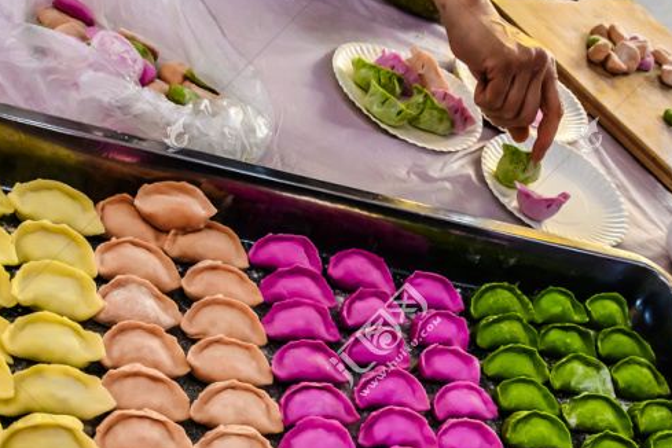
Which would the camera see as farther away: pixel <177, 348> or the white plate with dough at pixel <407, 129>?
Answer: Checking pixel <177, 348> against the white plate with dough at pixel <407, 129>, the farther from the camera turns out to be the white plate with dough at pixel <407, 129>.
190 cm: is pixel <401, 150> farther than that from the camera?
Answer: No
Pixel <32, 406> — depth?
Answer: The camera is separated from pixel <32, 406> by 55.9 cm.
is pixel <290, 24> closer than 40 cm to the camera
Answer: No
